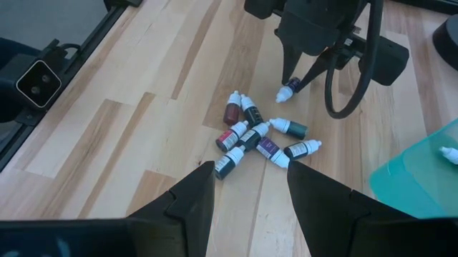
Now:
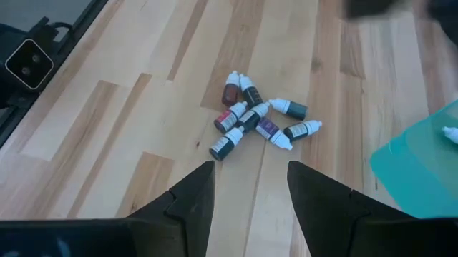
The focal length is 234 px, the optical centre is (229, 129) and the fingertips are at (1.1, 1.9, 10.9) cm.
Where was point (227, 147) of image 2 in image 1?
[228, 166]
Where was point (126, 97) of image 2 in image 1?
[130, 115]
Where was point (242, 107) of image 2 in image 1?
[243, 126]
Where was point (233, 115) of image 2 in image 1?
[234, 134]
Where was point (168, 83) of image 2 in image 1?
[171, 102]
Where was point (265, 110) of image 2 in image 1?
[265, 129]
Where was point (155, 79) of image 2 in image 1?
[159, 98]
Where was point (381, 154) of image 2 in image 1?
[380, 174]
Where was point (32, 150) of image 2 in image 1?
[37, 167]
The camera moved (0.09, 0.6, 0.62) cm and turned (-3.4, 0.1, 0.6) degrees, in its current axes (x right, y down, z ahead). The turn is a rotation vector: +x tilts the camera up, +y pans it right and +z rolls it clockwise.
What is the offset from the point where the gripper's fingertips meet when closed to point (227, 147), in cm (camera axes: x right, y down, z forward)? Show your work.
Match in image 1: (228, 166)
Lens distortion: small
Without the rotation = (228, 166) rotated by (3.4, -0.1, -0.6) degrees = (228, 152)
Disparity in y = 152 - 147 = 5 px, too small to triangulate
Depth ≈ 25.4 cm
Right of the camera = (x - centre x) * depth / focal length = (227 - 229) * 25.4 / 234 = -0.2 cm
Down from the camera = (y - centre y) * depth / focal length = (147 - 129) * 25.4 / 234 = 2.0 cm
Offset = (right, down, depth) - fingertips = (-0.2, 2.0, 25.4) - (1.1, 1.9, 10.9) = (-1.3, 0.1, 14.5) cm
Between the fingers? no
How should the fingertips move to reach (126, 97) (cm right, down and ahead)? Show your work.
Match in image 1: (130, 115)
Lens distortion: small
Without the rotation = (130, 115) rotated by (3.4, -0.1, -0.6) degrees = (129, 102)
Disparity in y = 102 - 97 = 5 px, too small to triangulate
Depth ≈ 28.4 cm
Right of the camera ≈ -12.6 cm
Down from the camera ≈ -4.0 cm
Offset = (right, down, depth) - fingertips = (-12.6, -4.0, 28.4) - (1.1, 1.9, 10.9) = (-13.7, -5.9, 17.5) cm
Between the fingers? no
